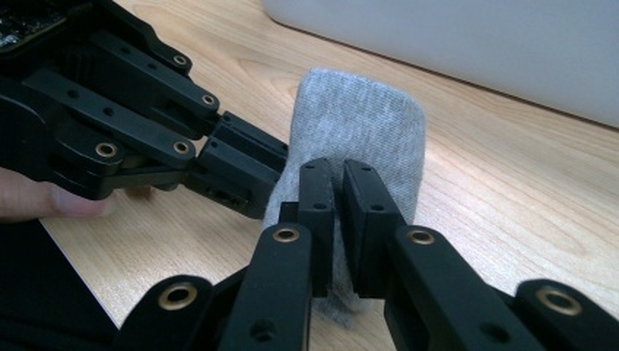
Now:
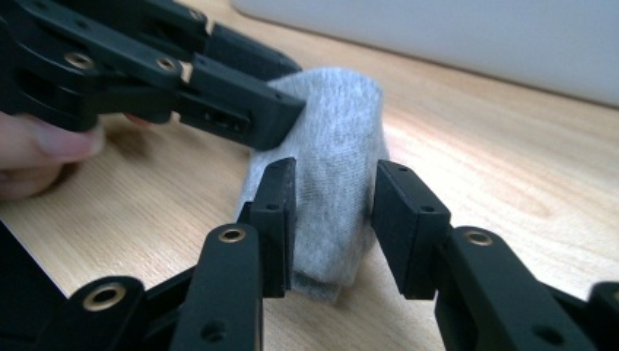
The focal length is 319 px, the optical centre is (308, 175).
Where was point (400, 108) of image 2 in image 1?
[433, 130]
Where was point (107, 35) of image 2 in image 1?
moved
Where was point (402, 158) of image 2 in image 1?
[433, 182]
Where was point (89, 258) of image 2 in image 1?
[120, 262]
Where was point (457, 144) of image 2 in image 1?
[491, 171]
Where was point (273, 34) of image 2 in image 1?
[306, 44]
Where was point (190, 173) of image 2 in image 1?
hidden
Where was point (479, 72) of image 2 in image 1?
[516, 96]
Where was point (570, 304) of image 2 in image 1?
on the gripper
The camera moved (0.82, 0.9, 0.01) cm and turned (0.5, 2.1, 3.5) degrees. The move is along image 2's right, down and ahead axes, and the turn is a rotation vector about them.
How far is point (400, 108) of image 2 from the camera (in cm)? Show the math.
Same point in image 1: (433, 130)
Lens distortion: small
Without the rotation = (433, 130) rotated by (-0.5, -2.1, -3.5) degrees = (417, 126)
Disparity in y = 126 − 108 = 18 px
Pixels from centre = 126 − 175 = -49 px
Depth = (focal length × move down − pixels from centre × move ahead) / disparity = (319 × 0.9 − (-49) × 0.01) / 18 = (287.1 − (-0.49)) / 18 = 287.59 / 18 = 16.0 cm
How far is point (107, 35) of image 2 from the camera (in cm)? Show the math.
Same point in image 1: it moved, so can't triangulate
Depth ≈ 9.1 cm
